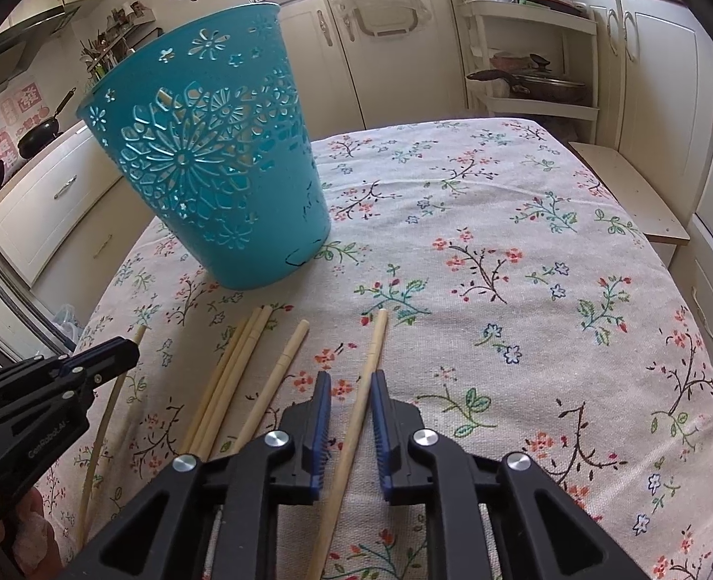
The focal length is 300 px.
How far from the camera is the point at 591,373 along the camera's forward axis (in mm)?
100

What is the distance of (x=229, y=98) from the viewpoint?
0.347 ft

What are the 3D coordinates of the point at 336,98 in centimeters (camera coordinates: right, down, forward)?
(-6.5, -66.6, 88.8)

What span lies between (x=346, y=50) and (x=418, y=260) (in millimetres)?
957

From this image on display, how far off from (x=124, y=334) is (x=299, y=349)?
17.5 cm

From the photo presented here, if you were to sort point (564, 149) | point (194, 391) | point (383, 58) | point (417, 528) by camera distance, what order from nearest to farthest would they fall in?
point (417, 528), point (194, 391), point (564, 149), point (383, 58)

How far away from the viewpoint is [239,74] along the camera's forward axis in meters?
0.102

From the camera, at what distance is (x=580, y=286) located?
0.130 meters

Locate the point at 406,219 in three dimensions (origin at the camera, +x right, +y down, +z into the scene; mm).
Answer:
(34, -49, 200)

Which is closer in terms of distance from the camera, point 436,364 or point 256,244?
point 436,364

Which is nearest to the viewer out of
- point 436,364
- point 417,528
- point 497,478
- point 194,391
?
point 497,478

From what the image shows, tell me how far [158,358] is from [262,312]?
0.291 ft

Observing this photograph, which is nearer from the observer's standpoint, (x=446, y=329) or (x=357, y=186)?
(x=446, y=329)

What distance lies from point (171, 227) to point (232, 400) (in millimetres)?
106

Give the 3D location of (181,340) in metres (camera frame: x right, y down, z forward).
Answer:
(-0.119, 0.033, 0.177)

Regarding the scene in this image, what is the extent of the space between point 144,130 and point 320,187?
4.75 inches

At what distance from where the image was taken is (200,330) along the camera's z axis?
0.589 ft

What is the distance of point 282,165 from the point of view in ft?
0.486

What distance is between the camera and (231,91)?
0.104 m

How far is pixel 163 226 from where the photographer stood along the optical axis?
30.3cm

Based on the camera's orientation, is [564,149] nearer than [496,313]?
No

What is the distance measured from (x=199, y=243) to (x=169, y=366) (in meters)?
0.083

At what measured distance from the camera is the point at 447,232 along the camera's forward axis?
0.183 metres
